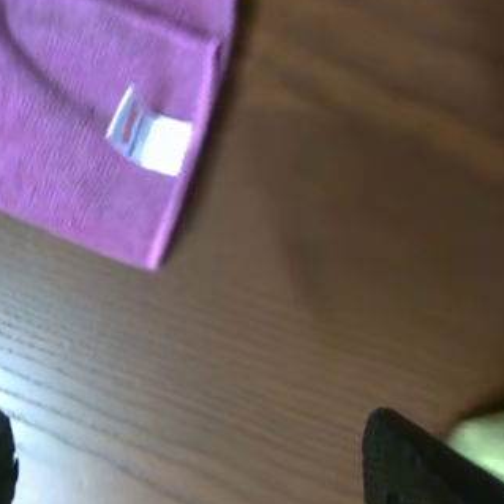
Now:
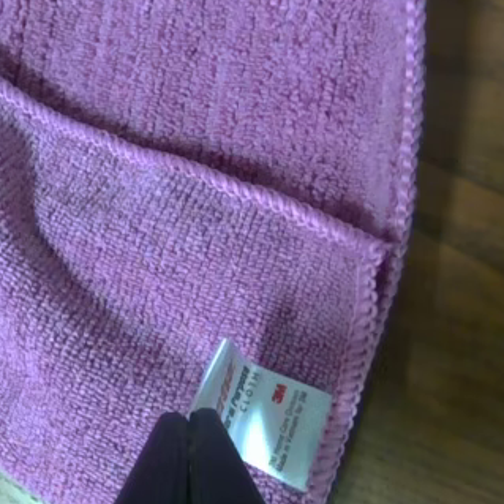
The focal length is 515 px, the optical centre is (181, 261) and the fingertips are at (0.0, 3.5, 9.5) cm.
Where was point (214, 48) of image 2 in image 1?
out of view
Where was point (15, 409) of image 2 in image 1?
out of view
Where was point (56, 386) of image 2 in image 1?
[29, 128]
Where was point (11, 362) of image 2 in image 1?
out of view
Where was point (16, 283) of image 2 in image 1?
[3, 62]
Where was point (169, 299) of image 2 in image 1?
[98, 81]
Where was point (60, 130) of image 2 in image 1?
out of view
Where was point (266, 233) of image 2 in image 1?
[153, 44]
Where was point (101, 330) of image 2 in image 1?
[57, 96]
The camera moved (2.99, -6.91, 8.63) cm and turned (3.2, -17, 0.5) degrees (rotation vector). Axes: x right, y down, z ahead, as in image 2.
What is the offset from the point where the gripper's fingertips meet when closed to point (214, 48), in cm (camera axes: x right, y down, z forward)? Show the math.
Same point in image 1: out of view, so can't triangulate
Depth by eye ≈ 12.8 cm
Right of the camera = (x - centre x) × depth / focal length = (214 - 181) × 12.8 / 515 = 0.8 cm
Down from the camera = (y - centre y) × depth / focal length = (48 - 261) × 12.8 / 515 = -5.3 cm
From the fingertips = (right, down, depth) - fingertips = (0.8, -5.3, 12.8) - (0.0, 3.5, 9.5) = (0.8, -8.8, 3.3) cm
Between the fingers? no
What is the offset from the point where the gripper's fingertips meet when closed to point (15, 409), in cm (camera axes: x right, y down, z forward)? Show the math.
Same point in image 1: out of view, so can't triangulate
Depth by eye ≈ 12.9 cm
Right of the camera = (x - centre x) × depth / focal length = (15 - 181) × 12.9 / 515 = -4.2 cm
Down from the camera = (y - centre y) × depth / focal length = (409 - 261) × 12.9 / 515 = 3.7 cm
From the fingertips = (right, down, depth) - fingertips = (-4.2, 3.7, 12.9) - (0.0, 3.5, 9.5) = (-4.2, 0.2, 3.4) cm
Between the fingers? no
